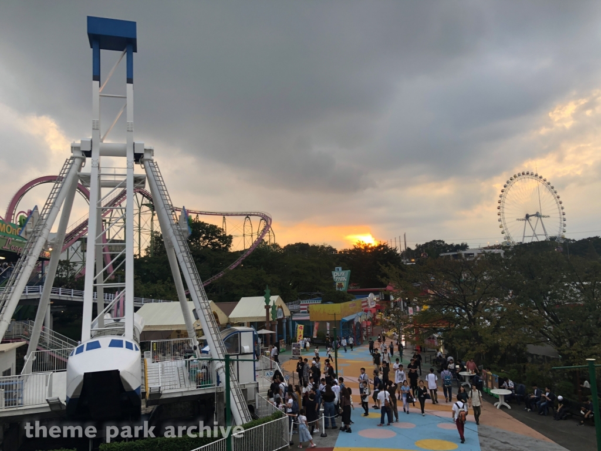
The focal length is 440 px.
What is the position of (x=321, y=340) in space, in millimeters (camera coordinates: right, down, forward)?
(1753, 9653, 36688)

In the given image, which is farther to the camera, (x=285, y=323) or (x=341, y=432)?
(x=285, y=323)

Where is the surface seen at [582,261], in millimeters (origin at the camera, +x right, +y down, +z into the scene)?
(12833, 1616, 19844)

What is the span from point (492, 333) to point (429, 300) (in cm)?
386

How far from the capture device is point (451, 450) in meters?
11.9

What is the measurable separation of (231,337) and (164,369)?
309 cm

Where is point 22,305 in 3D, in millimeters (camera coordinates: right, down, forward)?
(-18999, 5437, 29812)

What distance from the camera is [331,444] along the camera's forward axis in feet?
41.7

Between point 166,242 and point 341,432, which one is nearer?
point 341,432

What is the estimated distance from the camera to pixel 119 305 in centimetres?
2736

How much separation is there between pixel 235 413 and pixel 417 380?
8782mm

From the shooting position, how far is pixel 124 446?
11102 millimetres

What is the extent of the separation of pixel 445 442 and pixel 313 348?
22645 millimetres

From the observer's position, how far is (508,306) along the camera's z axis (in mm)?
19922

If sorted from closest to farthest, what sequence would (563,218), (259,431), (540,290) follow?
(259,431)
(540,290)
(563,218)

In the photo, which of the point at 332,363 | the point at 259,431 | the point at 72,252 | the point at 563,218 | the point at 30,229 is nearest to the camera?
the point at 259,431

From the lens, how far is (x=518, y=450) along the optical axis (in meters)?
11.8

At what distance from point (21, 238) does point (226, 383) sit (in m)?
24.0

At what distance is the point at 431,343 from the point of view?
1206 inches

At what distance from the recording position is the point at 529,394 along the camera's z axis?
53.6ft

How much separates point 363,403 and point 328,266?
53791 mm

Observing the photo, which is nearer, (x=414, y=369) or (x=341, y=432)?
(x=341, y=432)

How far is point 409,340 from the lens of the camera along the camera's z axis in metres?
22.8
